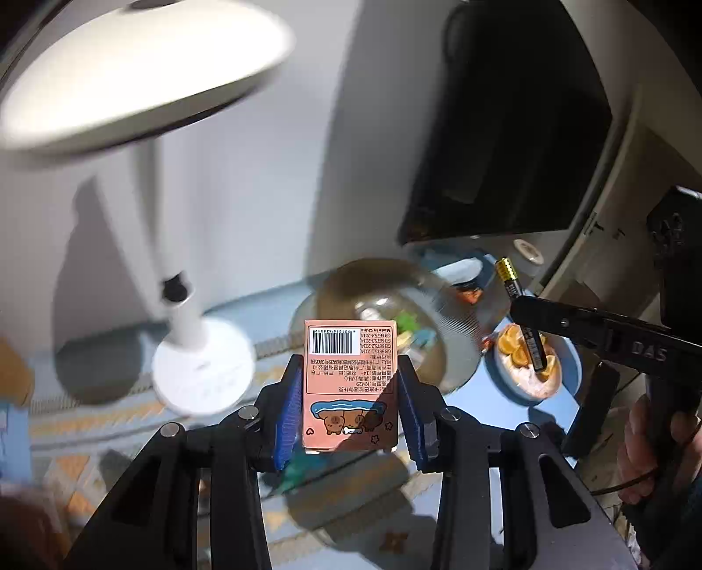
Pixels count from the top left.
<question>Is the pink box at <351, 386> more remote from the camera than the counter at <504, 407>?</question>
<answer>No</answer>
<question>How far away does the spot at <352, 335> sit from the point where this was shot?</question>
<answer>About 10.9 cm.</answer>
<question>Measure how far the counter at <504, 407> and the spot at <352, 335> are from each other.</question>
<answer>Close to 42.6 cm.</answer>
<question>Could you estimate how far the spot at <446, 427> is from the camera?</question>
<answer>Looks like 6.9 cm.</answer>
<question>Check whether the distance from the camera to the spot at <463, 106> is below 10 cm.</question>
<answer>No</answer>
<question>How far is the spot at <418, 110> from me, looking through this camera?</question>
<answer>Around 33.2 cm.</answer>
